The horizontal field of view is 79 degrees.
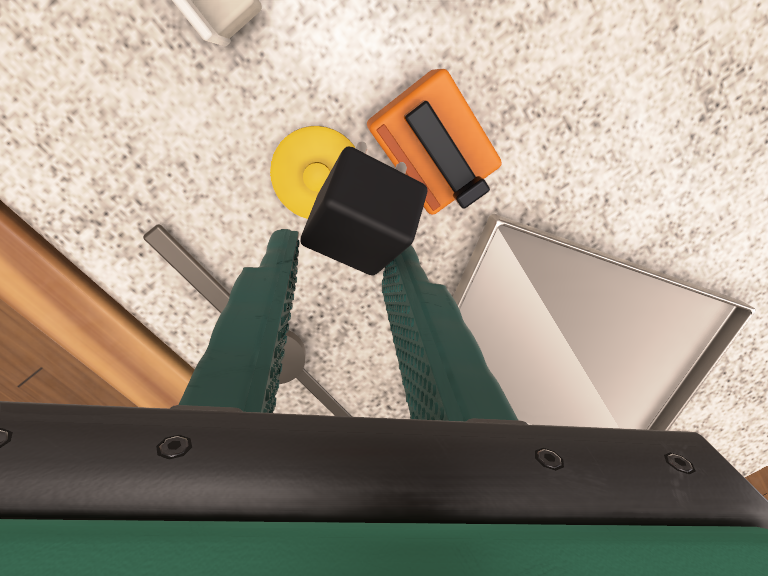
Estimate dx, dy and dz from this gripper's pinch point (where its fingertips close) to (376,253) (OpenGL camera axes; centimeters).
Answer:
(1.6, 0.1, 2.8)

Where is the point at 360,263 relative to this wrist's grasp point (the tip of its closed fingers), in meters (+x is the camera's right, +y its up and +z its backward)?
(0.009, -0.002, 0.016)

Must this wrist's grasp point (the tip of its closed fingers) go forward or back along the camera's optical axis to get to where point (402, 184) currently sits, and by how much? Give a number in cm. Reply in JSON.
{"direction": "back", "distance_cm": 3.5}

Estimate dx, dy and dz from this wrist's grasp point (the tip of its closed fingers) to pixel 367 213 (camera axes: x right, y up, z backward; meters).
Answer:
(0.013, 0.014, 0.045)

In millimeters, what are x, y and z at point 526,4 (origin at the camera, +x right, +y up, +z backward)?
(132, 262, -429)

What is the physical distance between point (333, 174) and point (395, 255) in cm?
3.8

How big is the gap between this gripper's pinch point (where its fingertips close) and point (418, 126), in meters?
0.23

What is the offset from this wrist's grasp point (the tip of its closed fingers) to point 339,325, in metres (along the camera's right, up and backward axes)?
(-0.034, -0.056, -0.341)

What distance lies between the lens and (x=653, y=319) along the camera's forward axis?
0.58m

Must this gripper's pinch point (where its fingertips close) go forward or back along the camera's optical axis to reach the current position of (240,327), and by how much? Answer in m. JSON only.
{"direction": "back", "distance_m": 0.087}

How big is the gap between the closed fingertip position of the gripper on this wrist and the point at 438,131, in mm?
235

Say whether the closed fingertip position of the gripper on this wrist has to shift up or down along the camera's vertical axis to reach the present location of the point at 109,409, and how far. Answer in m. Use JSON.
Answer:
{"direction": "down", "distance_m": 0.031}

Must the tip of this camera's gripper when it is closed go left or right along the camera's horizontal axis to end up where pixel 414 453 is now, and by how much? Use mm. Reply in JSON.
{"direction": "right", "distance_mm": 24}

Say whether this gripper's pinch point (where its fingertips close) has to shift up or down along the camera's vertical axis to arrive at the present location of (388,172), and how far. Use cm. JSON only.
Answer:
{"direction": "up", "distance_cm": 3.0}

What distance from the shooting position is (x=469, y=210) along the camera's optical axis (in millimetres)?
505

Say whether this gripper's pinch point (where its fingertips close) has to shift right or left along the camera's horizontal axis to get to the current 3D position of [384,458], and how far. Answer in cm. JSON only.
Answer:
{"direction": "right", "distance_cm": 1.9}

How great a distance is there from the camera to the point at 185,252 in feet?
1.59

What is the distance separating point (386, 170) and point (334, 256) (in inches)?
1.66

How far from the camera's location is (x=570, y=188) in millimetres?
505

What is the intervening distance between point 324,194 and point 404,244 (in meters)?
0.03
